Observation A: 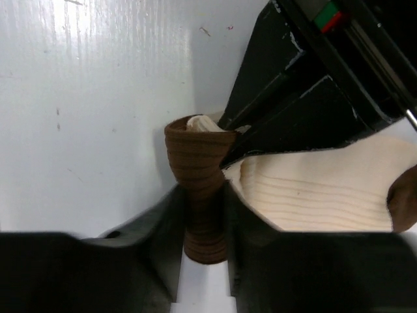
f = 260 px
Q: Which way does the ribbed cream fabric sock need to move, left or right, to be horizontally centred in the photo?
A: Left
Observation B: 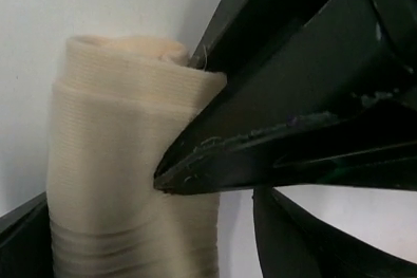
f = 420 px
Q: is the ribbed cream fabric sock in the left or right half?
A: Left
